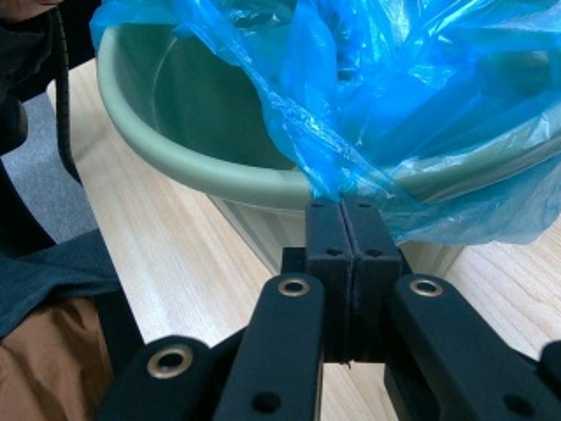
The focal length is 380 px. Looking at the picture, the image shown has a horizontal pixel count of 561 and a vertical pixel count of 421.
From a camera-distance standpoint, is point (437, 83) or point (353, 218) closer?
point (353, 218)

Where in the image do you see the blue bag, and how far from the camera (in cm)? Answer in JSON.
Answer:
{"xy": [326, 176], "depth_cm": 10.0}

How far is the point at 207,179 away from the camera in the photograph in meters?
0.105

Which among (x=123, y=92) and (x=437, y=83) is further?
(x=123, y=92)

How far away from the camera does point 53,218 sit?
1257 millimetres

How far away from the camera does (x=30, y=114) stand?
1.593 m

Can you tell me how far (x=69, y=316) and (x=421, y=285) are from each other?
39.2 centimetres

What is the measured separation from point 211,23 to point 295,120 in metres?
0.061

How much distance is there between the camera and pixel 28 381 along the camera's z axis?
1.019ft

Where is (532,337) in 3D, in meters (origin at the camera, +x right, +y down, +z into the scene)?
(0.171, 0.086, 0.248)

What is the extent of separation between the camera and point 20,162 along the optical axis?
4.748 feet

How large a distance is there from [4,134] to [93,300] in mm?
194

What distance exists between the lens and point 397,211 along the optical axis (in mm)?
104

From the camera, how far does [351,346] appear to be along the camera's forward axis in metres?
0.080

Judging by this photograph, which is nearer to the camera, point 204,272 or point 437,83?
point 437,83

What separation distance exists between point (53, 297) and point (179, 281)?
151 millimetres

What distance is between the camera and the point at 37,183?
1365 mm

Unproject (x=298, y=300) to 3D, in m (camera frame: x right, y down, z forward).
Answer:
(0.003, 0.016, 0.069)
